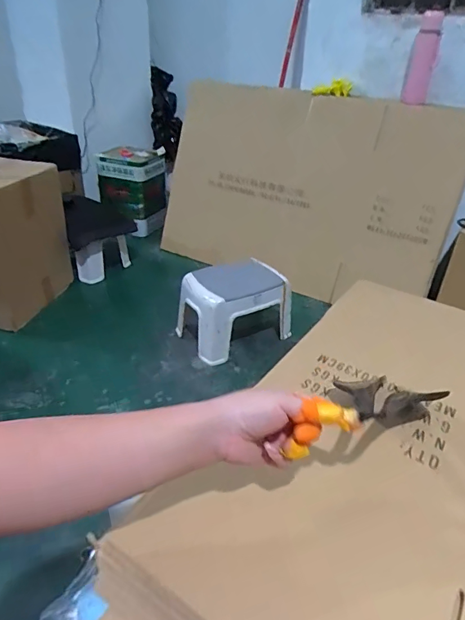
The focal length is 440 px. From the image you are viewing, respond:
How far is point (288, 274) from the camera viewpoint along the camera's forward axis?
171.2 cm

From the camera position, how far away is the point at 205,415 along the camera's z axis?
1.291 ft

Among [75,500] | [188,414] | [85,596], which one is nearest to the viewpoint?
[75,500]

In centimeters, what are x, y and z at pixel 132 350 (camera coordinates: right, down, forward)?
(-28.4, 11.4, 124.1)

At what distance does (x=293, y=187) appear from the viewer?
1.533m

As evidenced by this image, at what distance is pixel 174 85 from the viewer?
189.6 cm

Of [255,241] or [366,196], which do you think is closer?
[366,196]

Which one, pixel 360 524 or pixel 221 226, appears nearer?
pixel 360 524

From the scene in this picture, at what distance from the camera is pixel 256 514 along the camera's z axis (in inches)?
18.06

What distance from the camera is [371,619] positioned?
418mm

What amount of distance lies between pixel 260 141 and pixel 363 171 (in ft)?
1.210

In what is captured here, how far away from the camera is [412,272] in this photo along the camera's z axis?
1.457 m

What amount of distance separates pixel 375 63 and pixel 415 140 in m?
0.355

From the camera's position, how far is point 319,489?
48.4cm

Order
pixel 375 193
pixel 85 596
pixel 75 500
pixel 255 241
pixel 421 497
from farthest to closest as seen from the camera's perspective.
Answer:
1. pixel 255 241
2. pixel 375 193
3. pixel 85 596
4. pixel 421 497
5. pixel 75 500

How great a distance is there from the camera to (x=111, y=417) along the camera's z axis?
38.7 centimetres

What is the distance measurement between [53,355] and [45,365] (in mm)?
67

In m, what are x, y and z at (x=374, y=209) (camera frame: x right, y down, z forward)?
(0.472, -0.337, 1.466)

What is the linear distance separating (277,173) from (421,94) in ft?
1.746

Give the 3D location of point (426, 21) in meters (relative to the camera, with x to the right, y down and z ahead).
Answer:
(0.582, -0.868, 1.320)

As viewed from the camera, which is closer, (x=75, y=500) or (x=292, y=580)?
(x=75, y=500)

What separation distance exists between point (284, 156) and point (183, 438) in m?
1.330

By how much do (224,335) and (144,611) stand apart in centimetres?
82.5
